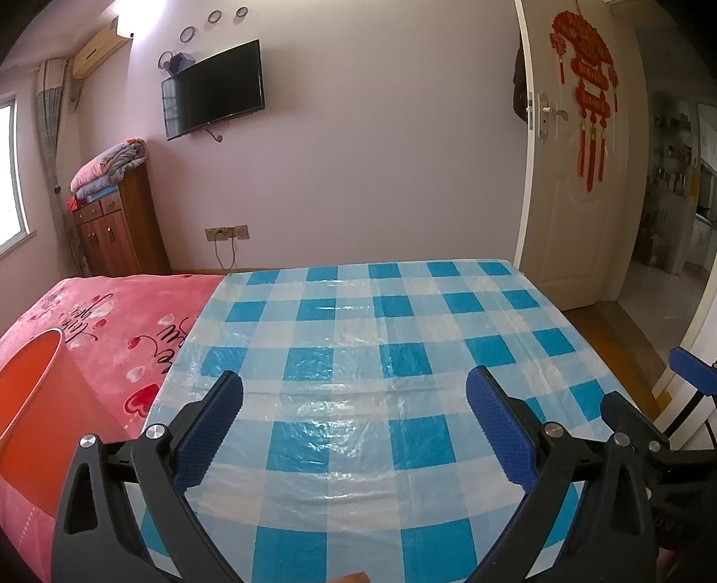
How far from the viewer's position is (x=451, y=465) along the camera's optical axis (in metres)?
0.205

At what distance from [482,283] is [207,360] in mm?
459

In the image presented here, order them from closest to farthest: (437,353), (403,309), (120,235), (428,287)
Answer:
(437,353), (403,309), (428,287), (120,235)

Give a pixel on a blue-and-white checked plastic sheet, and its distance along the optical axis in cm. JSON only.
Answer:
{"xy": [358, 324], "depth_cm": 38.3}

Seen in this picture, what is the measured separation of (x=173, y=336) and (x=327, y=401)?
18.57 inches

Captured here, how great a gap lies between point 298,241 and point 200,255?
786mm

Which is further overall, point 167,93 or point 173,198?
point 173,198

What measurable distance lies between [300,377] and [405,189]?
1.286m

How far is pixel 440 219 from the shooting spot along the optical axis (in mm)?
1440

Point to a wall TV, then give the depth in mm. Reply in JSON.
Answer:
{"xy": [212, 89], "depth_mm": 1086}

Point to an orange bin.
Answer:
(25, 397)

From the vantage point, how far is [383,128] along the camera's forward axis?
1.223 metres

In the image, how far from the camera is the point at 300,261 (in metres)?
1.694

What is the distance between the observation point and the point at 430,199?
139.1cm

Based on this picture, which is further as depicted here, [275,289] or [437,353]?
[275,289]

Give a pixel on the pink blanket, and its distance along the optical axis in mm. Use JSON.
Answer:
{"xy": [121, 324], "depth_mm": 567}

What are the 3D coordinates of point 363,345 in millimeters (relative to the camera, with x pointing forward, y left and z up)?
(347, -7, -68)

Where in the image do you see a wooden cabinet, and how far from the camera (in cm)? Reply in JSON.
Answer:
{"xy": [116, 228], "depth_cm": 139.2}

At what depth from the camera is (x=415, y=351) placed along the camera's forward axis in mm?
334

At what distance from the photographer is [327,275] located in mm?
506

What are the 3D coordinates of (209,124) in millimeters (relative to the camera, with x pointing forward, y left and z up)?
(1216, 841, 947)

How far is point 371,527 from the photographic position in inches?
6.32
